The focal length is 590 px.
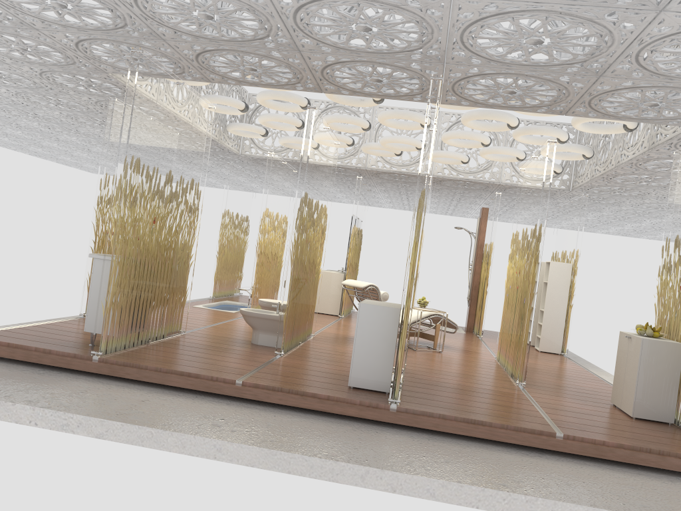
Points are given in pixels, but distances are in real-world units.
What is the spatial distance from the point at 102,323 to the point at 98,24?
8.41 ft

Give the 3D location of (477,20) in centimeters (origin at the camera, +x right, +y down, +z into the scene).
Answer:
(92, -158, 397)

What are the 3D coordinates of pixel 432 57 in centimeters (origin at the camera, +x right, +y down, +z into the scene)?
(75, -160, 478)

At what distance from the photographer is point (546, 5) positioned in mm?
3635

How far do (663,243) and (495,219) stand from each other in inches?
185

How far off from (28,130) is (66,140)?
90 centimetres

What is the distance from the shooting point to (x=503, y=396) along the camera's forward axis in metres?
5.50

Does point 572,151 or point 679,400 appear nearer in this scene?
point 679,400

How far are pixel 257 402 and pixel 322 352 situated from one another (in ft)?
6.20

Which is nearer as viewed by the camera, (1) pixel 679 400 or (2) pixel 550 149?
(1) pixel 679 400

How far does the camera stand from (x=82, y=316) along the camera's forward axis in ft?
22.7

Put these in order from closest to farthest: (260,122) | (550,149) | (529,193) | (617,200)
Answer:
(550,149) < (529,193) < (260,122) < (617,200)

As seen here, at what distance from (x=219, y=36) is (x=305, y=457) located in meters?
3.44

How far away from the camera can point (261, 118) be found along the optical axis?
8974mm

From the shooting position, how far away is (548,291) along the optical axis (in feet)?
31.1

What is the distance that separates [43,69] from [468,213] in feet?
39.5

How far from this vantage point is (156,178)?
5.50 meters

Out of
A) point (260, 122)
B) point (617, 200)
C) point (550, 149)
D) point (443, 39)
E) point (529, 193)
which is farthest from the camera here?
point (617, 200)

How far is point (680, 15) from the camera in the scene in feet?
11.7

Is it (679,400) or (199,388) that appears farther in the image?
(679,400)

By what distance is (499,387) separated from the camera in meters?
5.94

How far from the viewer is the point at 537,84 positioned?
16.7ft

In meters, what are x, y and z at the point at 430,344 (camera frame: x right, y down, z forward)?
(1.32, 1.31, 8.67)
